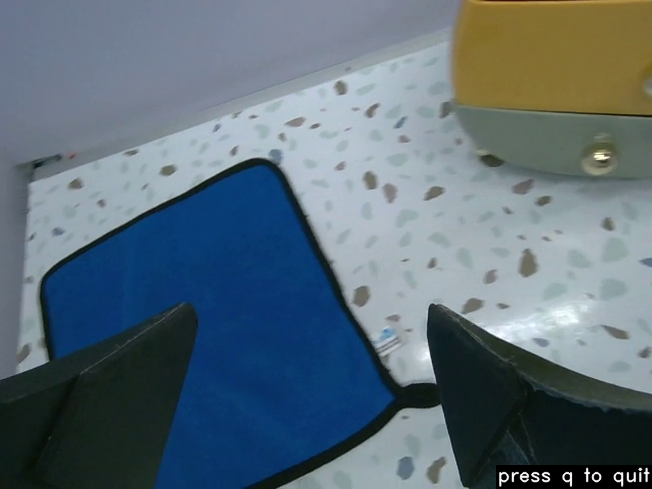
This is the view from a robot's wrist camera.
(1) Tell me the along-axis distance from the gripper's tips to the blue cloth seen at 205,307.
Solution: 4.8 inches
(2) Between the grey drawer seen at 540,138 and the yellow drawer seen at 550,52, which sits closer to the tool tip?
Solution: the yellow drawer
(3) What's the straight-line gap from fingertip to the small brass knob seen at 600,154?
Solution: 10.0 inches
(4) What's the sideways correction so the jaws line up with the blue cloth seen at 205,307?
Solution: 4.2 inches left
